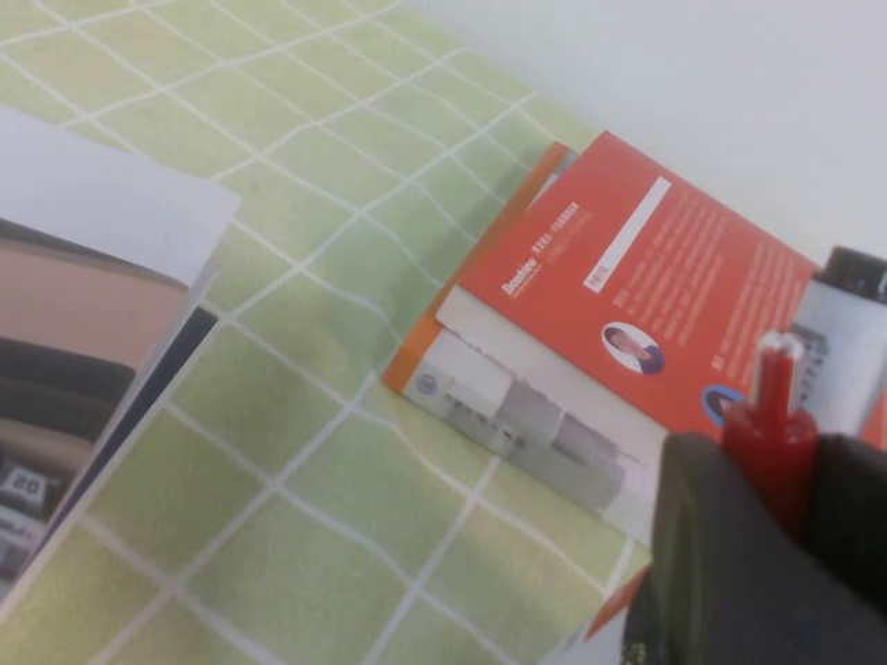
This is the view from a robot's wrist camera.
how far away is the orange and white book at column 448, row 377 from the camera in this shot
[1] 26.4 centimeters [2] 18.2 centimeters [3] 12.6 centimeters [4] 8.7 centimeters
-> 1
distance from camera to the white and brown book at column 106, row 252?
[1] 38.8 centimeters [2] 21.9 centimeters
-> 2
